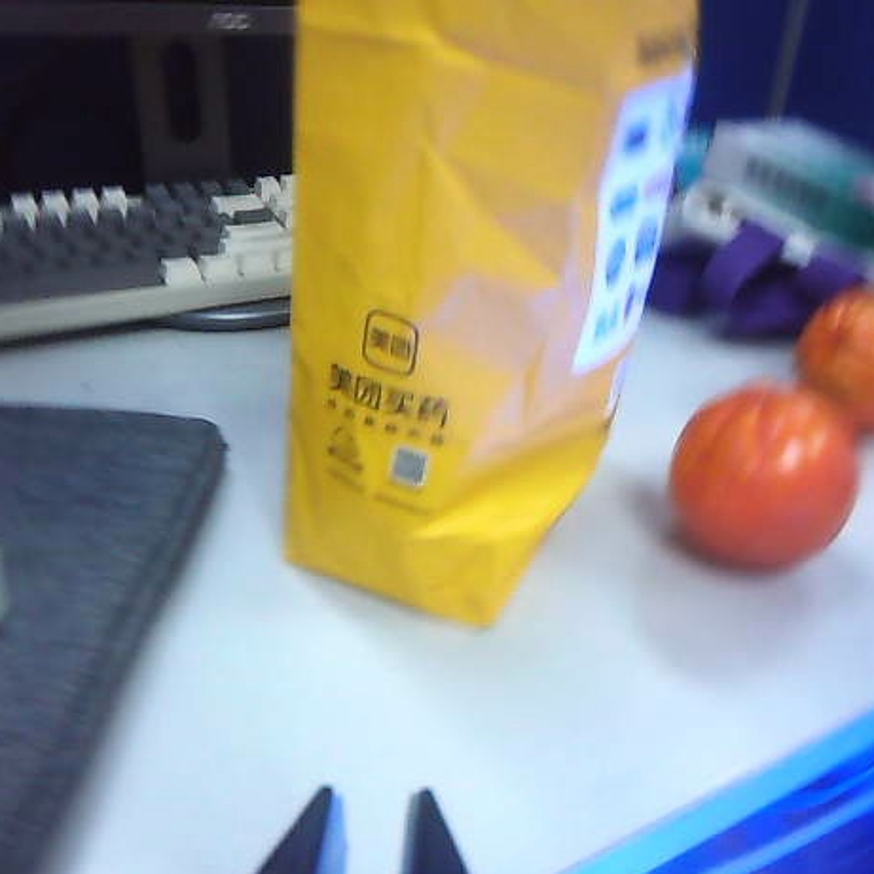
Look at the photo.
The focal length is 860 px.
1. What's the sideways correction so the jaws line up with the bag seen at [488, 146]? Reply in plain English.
Lining my fingers up with the bag takes a sideways move of 1.5 centimetres right.
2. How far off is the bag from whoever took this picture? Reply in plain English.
From where the picture was taken, the bag is about 24.2 centimetres away.
